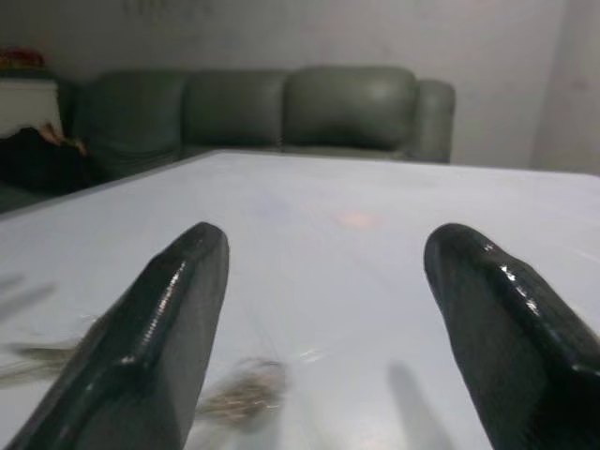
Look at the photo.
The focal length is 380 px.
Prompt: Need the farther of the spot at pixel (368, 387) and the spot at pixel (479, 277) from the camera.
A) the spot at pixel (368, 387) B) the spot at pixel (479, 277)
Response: A

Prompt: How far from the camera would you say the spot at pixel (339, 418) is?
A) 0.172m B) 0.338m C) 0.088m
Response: A

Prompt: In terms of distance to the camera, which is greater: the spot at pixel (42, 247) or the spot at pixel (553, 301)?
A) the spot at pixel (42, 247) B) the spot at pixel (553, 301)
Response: A

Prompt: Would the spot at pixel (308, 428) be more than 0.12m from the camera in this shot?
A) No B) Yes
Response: B

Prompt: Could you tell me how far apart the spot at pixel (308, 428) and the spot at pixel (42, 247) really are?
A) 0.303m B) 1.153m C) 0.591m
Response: A

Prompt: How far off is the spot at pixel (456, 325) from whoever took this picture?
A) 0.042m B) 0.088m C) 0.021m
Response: B

